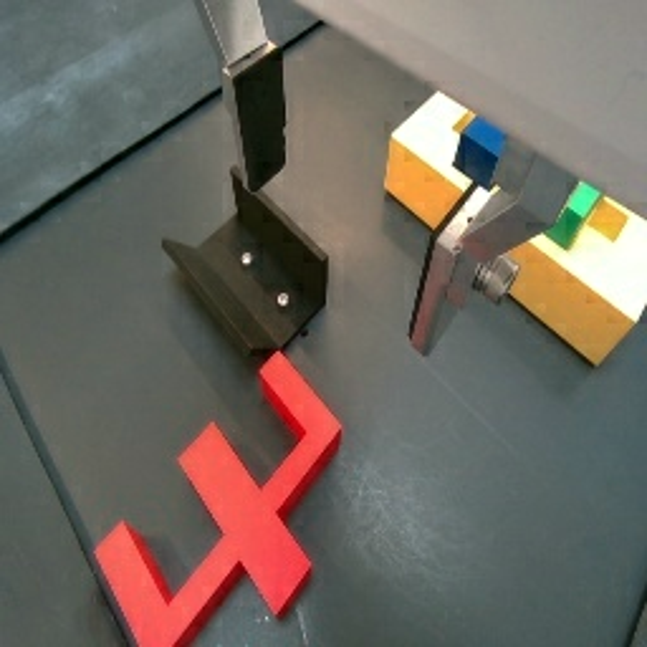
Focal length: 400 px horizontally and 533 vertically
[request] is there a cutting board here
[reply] No
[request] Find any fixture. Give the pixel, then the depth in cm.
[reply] [248, 279], 36 centimeters
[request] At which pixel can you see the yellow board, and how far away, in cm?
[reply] [435, 165], 36 centimeters
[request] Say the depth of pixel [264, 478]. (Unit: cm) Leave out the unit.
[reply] 29
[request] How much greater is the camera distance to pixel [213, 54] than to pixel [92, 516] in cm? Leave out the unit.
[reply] 20
